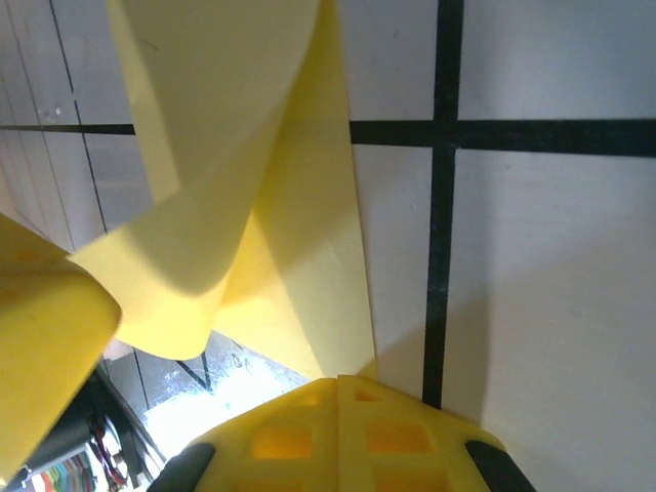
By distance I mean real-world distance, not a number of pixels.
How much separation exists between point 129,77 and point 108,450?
349mm

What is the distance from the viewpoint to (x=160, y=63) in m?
0.117

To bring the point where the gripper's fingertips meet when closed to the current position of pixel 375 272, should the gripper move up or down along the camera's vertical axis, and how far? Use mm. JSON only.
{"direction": "up", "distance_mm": 30}

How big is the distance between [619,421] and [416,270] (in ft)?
0.112

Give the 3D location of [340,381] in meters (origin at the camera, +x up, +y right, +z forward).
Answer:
(-0.028, 0.003, 0.085)

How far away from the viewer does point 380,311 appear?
0.079m

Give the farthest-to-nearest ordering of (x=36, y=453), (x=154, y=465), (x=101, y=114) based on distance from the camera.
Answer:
(x=36, y=453) → (x=154, y=465) → (x=101, y=114)

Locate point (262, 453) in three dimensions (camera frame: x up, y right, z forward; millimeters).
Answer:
(-36, -12, 72)

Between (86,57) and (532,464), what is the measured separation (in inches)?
7.85

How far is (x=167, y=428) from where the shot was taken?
23.3cm

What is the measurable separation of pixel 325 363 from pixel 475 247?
5.1cm

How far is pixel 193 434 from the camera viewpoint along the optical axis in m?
0.197

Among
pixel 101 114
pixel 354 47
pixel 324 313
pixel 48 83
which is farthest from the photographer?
pixel 48 83

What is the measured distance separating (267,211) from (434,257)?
0.046 metres

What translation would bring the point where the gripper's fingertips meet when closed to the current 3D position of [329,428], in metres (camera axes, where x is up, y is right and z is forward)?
(0.005, -0.002, -0.026)

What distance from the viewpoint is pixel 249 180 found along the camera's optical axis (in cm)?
9.5

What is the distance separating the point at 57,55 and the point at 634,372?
24.6 cm

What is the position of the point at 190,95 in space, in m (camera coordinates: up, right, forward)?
(0.042, -0.037, 0.109)

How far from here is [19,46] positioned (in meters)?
0.247

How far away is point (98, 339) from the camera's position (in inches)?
3.23

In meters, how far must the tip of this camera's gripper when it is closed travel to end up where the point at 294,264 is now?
0.033

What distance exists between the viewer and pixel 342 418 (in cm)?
7.0

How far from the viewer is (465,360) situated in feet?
0.220

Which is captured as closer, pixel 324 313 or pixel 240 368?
pixel 324 313

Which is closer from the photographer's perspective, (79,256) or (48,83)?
(79,256)

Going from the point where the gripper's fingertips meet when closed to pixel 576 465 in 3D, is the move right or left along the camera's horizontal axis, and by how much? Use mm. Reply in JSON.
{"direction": "right", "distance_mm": 34}

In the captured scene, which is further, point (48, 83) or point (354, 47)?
point (48, 83)
